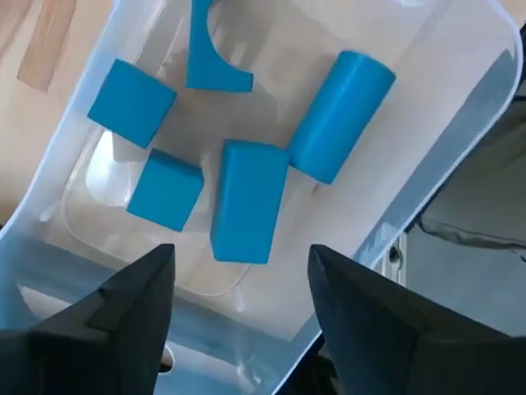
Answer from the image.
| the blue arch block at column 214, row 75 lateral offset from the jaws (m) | left 0.01 |
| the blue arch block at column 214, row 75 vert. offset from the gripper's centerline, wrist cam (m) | up 0.05 |
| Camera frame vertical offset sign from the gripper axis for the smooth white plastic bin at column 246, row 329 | down |
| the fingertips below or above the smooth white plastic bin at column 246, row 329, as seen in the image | above |
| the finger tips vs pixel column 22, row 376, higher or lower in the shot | higher |
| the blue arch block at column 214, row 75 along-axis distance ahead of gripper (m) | 0.07 |
